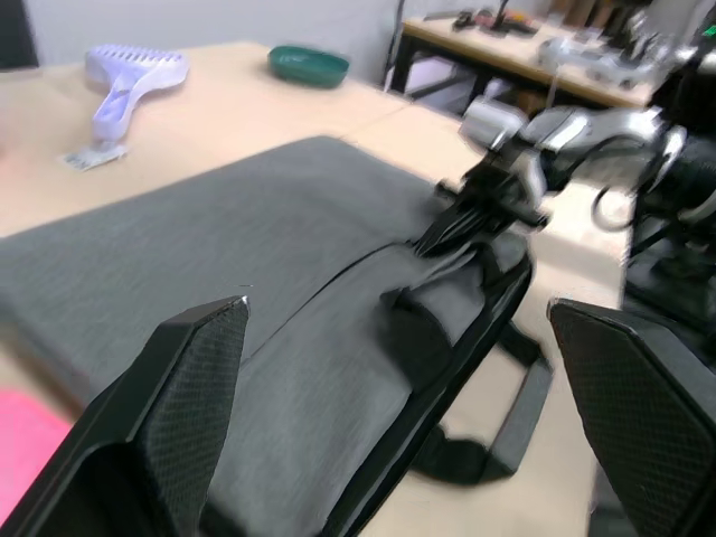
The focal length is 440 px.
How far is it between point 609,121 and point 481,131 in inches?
4.65

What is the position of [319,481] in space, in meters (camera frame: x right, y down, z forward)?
(-0.019, 0.101, 0.210)

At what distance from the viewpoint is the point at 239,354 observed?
0.319 ft

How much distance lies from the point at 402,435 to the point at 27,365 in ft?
0.697

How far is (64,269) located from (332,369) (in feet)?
0.598

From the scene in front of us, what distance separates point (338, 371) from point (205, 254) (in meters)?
0.129

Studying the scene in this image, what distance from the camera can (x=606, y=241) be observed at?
47.0 cm

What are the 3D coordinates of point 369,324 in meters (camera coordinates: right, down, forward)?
(0.007, 0.036, 0.285)

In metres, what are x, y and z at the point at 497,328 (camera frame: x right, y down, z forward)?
(0.103, 0.044, 0.326)

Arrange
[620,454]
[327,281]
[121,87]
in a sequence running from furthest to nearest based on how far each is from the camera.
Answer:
[121,87]
[327,281]
[620,454]

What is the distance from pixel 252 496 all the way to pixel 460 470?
11.3 cm

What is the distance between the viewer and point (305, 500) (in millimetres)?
203

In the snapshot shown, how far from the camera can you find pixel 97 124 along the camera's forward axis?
1.552ft

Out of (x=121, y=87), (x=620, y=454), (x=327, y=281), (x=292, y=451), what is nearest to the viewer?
(x=620, y=454)

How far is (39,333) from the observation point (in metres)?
0.240

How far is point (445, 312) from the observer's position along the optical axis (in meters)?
0.305

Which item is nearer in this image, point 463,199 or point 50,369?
point 50,369

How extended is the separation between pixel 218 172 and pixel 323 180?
0.099m

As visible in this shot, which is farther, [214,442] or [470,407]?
[470,407]

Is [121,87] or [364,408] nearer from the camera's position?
[364,408]

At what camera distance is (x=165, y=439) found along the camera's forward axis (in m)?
0.062

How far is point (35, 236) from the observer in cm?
29.6

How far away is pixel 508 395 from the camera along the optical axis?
0.948 ft
